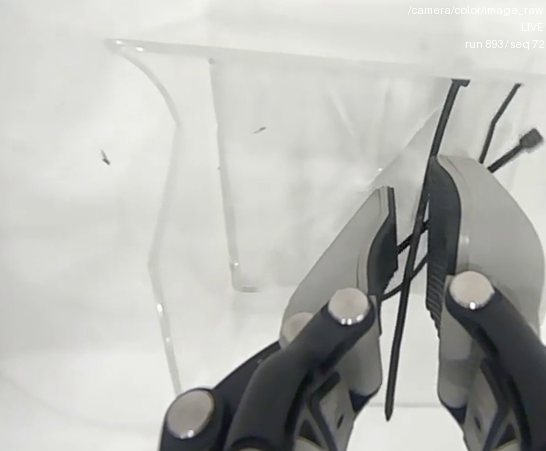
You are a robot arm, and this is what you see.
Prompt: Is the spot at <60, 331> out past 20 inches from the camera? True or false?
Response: false

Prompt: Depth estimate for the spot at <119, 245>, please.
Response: About 6.0 inches from the camera.

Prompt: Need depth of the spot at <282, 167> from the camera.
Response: I'd estimate 5.0 inches.

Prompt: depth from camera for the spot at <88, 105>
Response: Approximately 5.1 inches.

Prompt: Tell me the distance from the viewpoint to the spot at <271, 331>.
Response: Its depth is about 6.4 inches.

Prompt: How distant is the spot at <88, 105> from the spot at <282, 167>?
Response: My estimate is 2.1 inches.

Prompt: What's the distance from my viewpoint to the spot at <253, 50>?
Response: Around 4.4 inches.

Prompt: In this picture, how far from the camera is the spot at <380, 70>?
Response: The spot at <380, 70> sits about 4.2 inches away.

